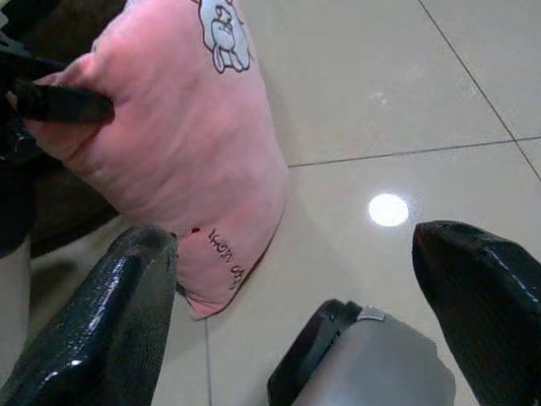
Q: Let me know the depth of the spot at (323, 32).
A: 32.8 inches
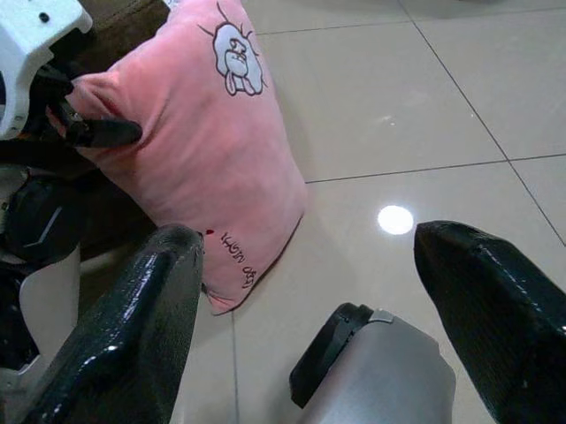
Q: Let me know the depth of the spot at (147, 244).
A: 3.2 inches
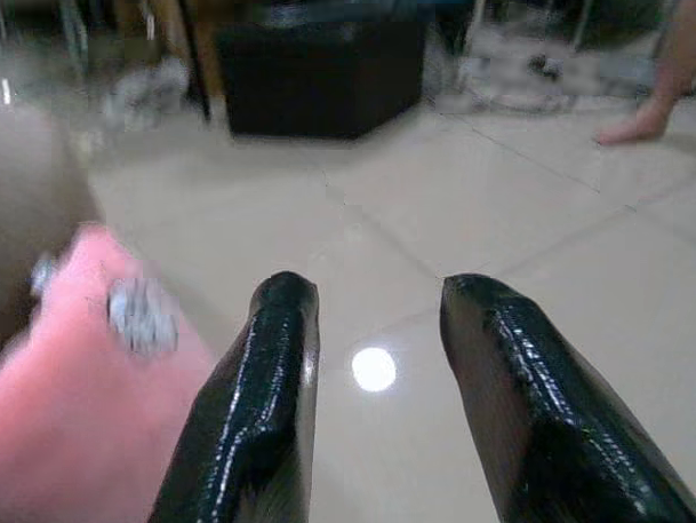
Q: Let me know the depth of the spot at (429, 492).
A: 22.7 inches
